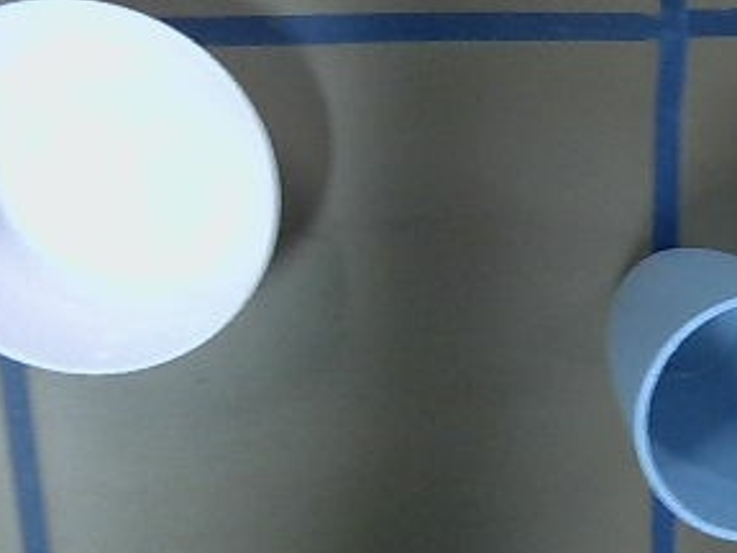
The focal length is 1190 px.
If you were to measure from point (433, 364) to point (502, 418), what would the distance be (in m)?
0.035

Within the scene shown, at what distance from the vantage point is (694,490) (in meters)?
0.375

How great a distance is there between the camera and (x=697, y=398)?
1.441ft

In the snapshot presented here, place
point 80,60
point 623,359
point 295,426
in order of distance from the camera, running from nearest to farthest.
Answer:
point 623,359 < point 80,60 < point 295,426

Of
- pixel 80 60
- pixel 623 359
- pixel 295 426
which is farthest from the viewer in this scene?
pixel 295 426

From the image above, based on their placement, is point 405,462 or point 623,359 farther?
point 405,462

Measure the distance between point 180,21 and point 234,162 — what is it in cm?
5.2

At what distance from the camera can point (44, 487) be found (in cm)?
46.9

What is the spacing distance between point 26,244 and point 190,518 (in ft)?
0.399

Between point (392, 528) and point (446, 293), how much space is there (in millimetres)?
98

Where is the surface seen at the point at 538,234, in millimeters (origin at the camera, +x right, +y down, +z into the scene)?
(63, -16, 439)

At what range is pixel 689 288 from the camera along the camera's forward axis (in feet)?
1.221

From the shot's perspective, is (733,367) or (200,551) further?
(200,551)

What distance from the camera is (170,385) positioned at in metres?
0.457

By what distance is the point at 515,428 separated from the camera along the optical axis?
1.510 feet

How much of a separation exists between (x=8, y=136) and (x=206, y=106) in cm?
6.9

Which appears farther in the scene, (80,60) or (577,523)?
(577,523)

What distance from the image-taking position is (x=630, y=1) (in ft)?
1.366

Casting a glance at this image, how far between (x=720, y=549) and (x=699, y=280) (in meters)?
0.151

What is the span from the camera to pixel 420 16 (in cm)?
41.9

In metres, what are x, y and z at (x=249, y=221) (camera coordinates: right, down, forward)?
(-0.042, -0.020, 0.429)

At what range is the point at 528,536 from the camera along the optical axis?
18.58 inches

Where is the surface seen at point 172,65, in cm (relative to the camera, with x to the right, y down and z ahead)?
(-6.6, -7.3, 41.8)
